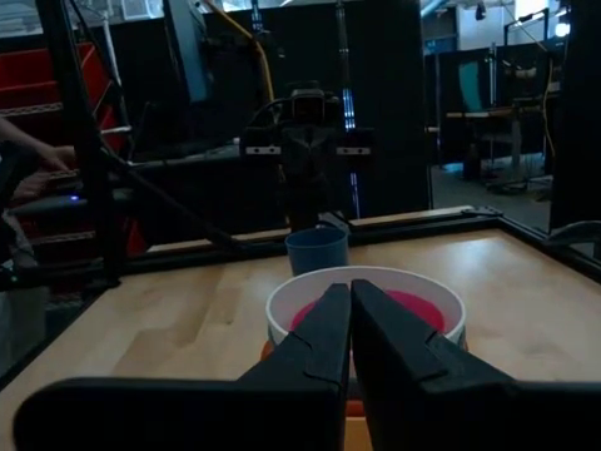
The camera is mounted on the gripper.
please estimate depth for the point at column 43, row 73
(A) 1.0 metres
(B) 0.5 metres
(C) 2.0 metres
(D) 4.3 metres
C
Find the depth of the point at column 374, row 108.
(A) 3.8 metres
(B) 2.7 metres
B
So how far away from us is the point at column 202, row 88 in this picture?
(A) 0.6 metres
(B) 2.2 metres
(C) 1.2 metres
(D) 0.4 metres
C
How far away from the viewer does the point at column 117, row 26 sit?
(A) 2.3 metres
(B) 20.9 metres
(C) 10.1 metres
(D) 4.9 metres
A
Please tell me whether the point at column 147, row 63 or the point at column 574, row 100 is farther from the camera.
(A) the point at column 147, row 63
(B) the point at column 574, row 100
B
